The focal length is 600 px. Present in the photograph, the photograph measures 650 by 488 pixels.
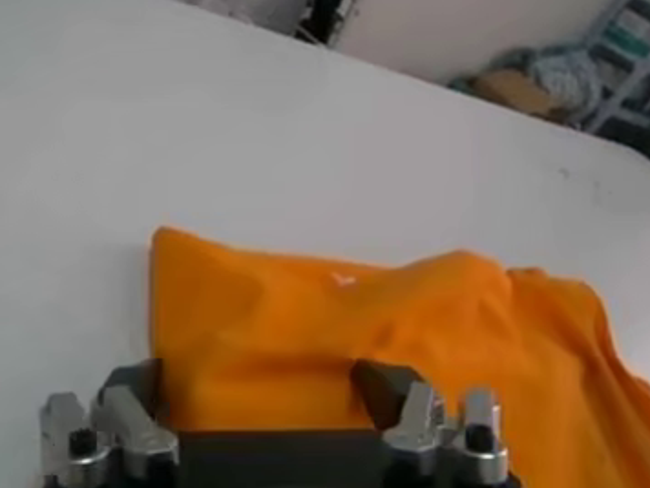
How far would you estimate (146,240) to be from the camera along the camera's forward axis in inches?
11.11

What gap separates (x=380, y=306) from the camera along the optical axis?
0.916ft

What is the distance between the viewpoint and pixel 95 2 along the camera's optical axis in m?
0.457

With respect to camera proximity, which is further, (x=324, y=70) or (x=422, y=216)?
(x=324, y=70)

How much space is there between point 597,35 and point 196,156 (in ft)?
8.997

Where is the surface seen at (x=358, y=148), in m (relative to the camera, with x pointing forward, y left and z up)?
(0.494, -0.025, 0.077)

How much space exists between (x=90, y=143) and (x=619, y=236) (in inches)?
20.86

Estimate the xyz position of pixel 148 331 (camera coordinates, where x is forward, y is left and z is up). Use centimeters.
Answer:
(24.3, 7.4, -3.7)

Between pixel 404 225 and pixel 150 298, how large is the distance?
0.729ft

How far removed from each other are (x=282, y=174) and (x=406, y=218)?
0.327 ft

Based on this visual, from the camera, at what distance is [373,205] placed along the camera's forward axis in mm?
432

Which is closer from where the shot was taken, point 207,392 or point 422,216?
point 207,392

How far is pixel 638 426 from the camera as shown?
33.1 cm

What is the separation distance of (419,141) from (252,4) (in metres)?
1.546

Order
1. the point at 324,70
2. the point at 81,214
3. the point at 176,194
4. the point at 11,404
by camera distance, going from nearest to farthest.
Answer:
1. the point at 11,404
2. the point at 81,214
3. the point at 176,194
4. the point at 324,70

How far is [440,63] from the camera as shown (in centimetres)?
245.5

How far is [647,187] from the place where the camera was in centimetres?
85.4

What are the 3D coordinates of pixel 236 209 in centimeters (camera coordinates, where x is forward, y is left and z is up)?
(34.2, 5.2, 2.0)

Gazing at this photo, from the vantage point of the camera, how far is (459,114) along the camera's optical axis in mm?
699

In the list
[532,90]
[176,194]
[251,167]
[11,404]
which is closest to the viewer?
[11,404]

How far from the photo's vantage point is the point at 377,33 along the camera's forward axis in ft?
7.334

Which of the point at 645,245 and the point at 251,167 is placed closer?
the point at 251,167

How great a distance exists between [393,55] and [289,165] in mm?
2049
